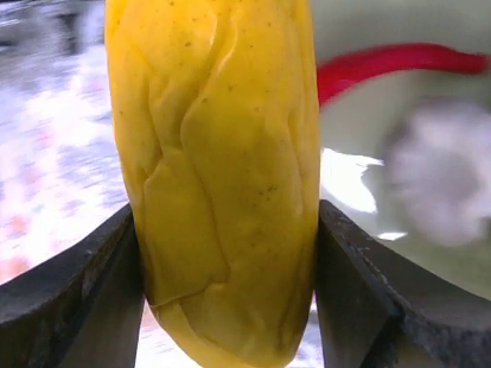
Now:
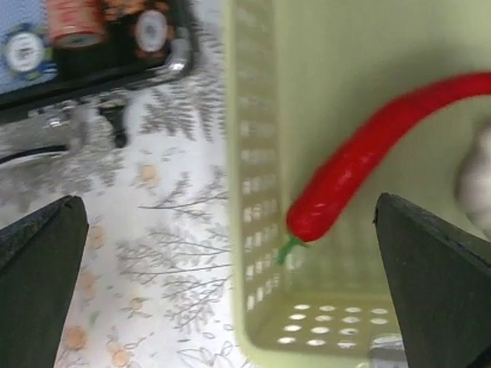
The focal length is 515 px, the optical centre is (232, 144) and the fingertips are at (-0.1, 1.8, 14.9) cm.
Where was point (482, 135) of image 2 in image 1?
[412, 112]
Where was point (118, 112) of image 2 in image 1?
[71, 19]
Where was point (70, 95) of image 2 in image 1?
out of view
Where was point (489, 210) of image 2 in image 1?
[405, 185]
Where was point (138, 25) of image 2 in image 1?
out of view
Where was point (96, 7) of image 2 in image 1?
out of view
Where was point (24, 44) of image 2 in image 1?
out of view
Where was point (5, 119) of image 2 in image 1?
out of view
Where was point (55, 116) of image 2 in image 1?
[11, 14]
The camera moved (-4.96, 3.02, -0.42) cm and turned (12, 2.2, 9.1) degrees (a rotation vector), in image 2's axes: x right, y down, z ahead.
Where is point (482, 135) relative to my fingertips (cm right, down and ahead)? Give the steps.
Match in image 1: (412, 112)
Lens distortion: small
With the camera's turn undone = (412, 112) rotated by (-12, -2.2, -9.1) degrees = (392, 193)
Shift in x = 392 - 482 = -90 px
Pixels from centre = 392 - 232 = 160 px
Depth = (focal length · move right - pixels from centre · move ahead) / shift = (515 · (-4.96) - 160 · (-0.42)) / (-90) = (-2554.4 - (-67.2)) / (-90) = -2487.2 / (-90) = 27.6 cm
Right of the camera = (x - centre x) · depth / focal length = (482 - 232) · 27.6 / 515 = 13.4 cm
Down from the camera = (y - centre y) · depth / focal length = (135 - 144) · 27.6 / 515 = -0.5 cm
From the fingertips = (right, down, depth) - fingertips = (13.4, -0.5, 27.6) - (-0.1, 1.8, 14.9) = (13.5, -2.3, 12.7) cm
If I closed now, would that point be between the fingertips? no
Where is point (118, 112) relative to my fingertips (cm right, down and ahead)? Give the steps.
Match in image 1: (71, 19)
Lens distortion: small
With the camera's turn undone = (71, 19) rotated by (-12, -2.2, -9.1) degrees = (44, 156)
Shift in x = 44 - 118 = -74 px
Pixels from centre = 44 - 232 = -188 px
Depth = (focal length · move right - pixels from centre · move ahead) / shift = (515 · (-4.96) - (-188) · (-0.42)) / (-74) = (-2554.4 - 78.96) / (-74) = -2633.36 / (-74) = 35.6 cm
Right of the camera = (x - centre x) · depth / focal length = (118 - 232) · 35.6 / 515 = -7.9 cm
Down from the camera = (y - centre y) · depth / focal length = (112 - 144) · 35.6 / 515 = -2.2 cm
From the fingertips = (right, down, depth) - fingertips = (-7.9, -2.2, 35.6) - (-0.1, 1.8, 14.9) = (-7.8, -4.0, 20.7) cm
If I closed now, would that point be between the fingertips? no
